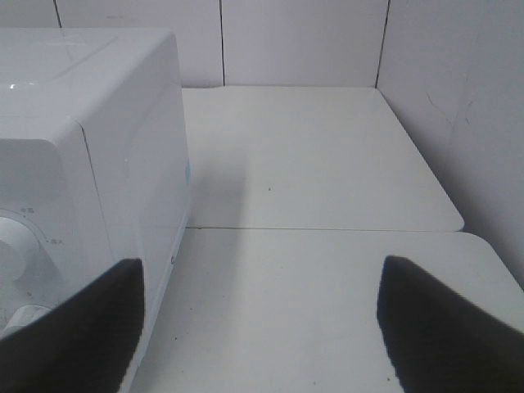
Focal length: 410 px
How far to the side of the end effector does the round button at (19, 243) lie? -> 13.9 centimeters left.
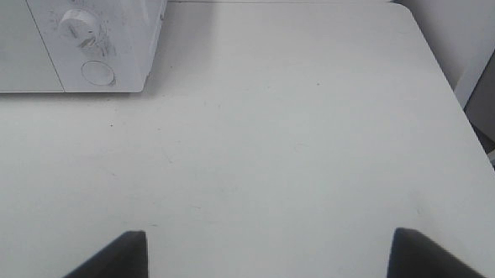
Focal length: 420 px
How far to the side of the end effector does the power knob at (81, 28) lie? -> 18.3 centimeters left.
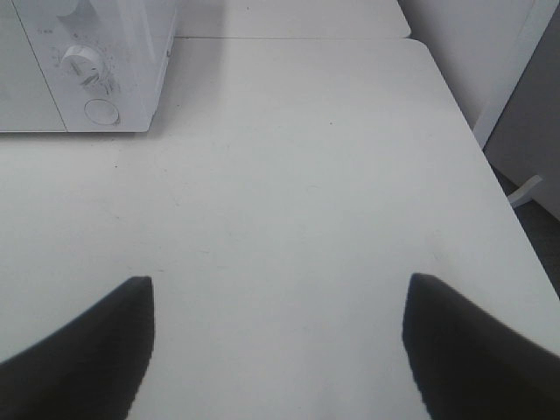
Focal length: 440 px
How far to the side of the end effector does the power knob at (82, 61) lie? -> 18.3 centimeters left.
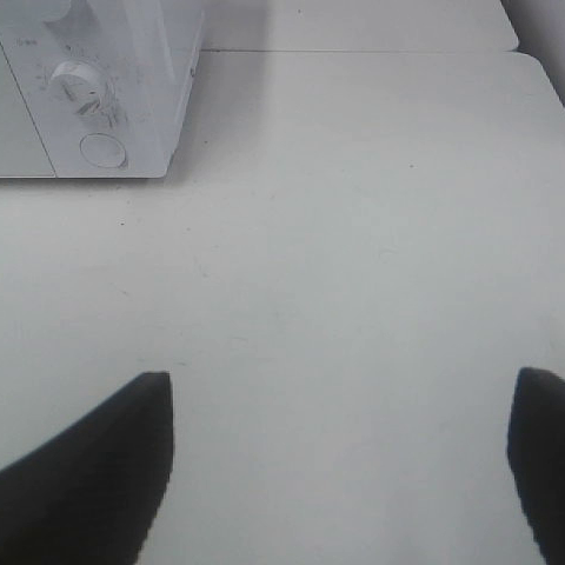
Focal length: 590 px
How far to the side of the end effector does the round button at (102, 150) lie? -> 19.0 centimeters left.
